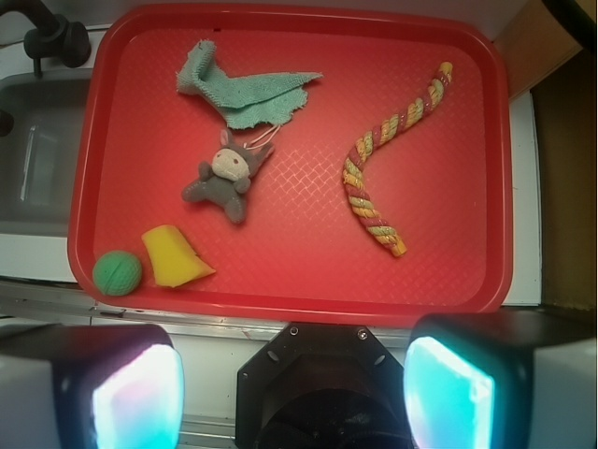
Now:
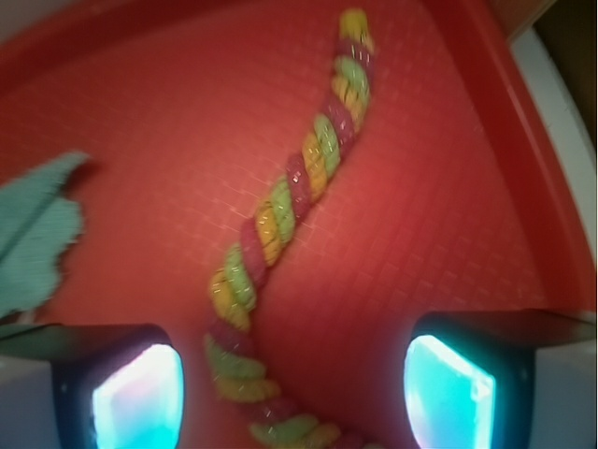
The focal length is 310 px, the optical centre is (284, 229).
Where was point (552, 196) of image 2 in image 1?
[502, 164]
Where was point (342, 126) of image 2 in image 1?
[427, 104]
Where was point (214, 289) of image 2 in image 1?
[358, 142]
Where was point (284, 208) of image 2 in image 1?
[394, 125]
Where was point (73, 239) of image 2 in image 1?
[301, 106]
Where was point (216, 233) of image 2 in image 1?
[359, 127]
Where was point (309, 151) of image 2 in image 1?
[411, 108]
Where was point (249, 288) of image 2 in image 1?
[371, 147]
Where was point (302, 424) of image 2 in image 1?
[371, 205]
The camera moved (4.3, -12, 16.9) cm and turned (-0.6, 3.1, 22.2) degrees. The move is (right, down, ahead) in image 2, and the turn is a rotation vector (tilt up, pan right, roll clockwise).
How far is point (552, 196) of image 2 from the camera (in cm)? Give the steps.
In image 1: (502, 164)
Lens distortion: too large to triangulate
Estimated depth ≈ 11.7 cm
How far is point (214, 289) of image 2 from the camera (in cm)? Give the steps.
In image 1: (358, 142)
Lens distortion: small
Without the rotation = (358, 142) rotated by (0.6, -3.1, -22.2) degrees = (303, 121)
Parallax in y = 121 - 289 = -168 px
Pixels from centre = 121 - 229 = -108 px
Depth = (focal length * move down - pixels from centre * move ahead) / parallax = (310 * (-12) - (-108) * 16.9) / (-168) = (-3720 - (-1825.2)) / (-168) = -1894.8 / (-168) = 11.3 cm
